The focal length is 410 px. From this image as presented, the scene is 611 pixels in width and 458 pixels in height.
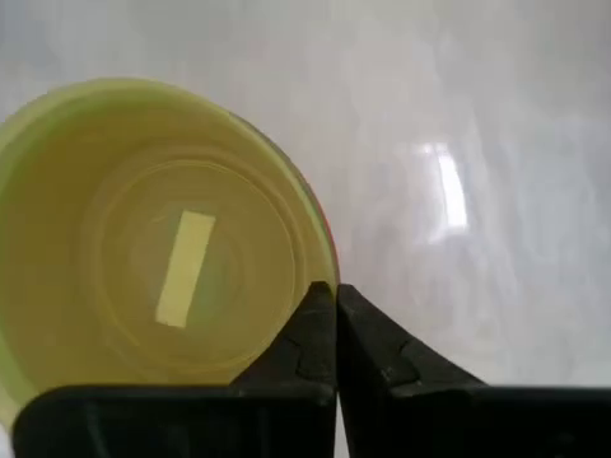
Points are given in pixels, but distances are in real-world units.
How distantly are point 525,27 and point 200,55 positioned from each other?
0.599 feet

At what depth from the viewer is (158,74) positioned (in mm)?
246

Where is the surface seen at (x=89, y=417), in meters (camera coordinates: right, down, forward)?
(-0.018, 0.016, 0.033)

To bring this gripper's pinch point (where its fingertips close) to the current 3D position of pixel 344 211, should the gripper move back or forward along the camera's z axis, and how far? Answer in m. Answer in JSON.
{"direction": "forward", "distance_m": 0.124}

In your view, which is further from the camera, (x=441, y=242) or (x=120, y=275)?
(x=441, y=242)

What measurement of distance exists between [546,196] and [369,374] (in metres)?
0.199

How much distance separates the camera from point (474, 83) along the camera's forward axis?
0.744 feet

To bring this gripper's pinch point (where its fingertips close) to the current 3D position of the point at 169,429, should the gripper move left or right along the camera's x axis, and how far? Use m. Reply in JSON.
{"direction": "left", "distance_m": 0.019}

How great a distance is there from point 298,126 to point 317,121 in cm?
1.1

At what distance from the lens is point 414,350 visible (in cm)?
6.9

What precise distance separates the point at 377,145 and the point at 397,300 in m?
0.087

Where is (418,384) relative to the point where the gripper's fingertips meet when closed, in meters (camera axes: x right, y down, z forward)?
(0.008, 0.003, -0.052)

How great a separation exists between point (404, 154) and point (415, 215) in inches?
1.36

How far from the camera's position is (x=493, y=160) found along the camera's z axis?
0.225 metres

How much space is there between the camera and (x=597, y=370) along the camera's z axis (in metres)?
0.218

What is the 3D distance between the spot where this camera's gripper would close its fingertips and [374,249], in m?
0.126

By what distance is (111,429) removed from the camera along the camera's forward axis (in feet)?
0.111

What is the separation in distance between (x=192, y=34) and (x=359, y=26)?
0.099m

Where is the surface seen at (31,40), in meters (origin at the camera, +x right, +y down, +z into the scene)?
(-0.175, -0.121, 0.256)

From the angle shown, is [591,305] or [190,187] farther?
[591,305]

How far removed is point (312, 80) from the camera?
236mm

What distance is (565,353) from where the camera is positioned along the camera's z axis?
0.720 ft

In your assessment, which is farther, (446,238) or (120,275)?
(446,238)

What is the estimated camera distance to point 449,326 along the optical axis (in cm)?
22.6

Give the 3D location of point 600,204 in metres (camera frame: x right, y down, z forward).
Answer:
(0.155, -0.013, 0.219)
